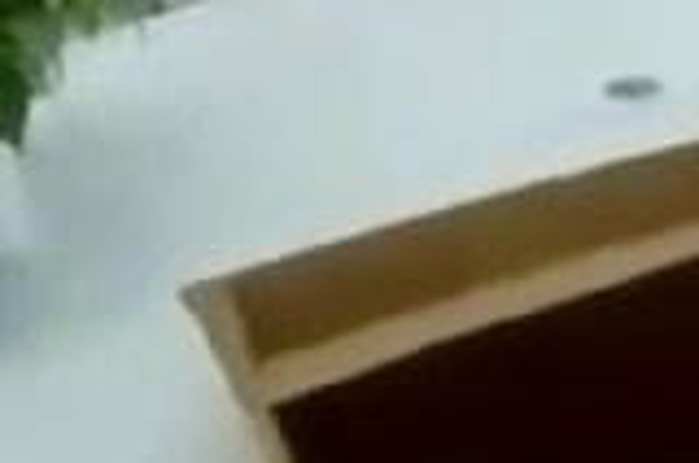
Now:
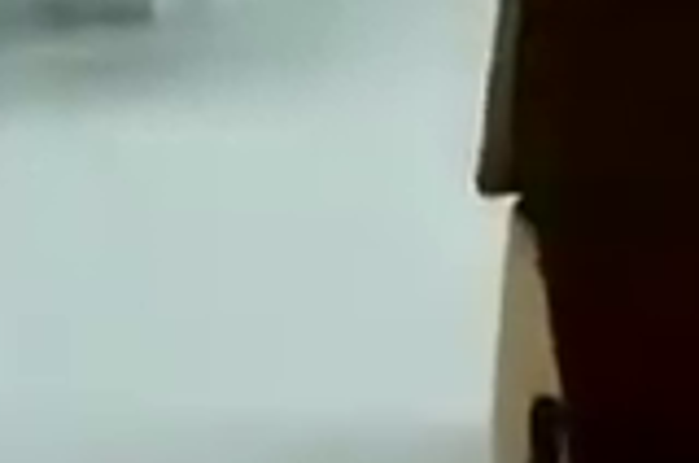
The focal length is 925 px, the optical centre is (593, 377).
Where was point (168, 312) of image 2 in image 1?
out of view
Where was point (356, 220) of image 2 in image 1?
[181, 429]
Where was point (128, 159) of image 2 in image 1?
out of view
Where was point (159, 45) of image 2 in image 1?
out of view
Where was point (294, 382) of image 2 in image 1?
out of view
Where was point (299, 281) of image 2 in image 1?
out of view
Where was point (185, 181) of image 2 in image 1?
[32, 442]
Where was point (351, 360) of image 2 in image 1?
out of view
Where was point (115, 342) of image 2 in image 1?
out of view
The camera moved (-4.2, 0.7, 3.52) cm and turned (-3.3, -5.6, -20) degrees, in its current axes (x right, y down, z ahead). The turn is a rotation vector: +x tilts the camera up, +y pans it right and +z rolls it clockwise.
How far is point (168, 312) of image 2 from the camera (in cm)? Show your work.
Same point in image 1: out of view, so can't triangulate
Depth ≈ 29.7 cm
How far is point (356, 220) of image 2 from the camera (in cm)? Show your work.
Same point in image 1: (181, 429)
Lens distortion: too large to triangulate
Depth ≈ 34.9 cm
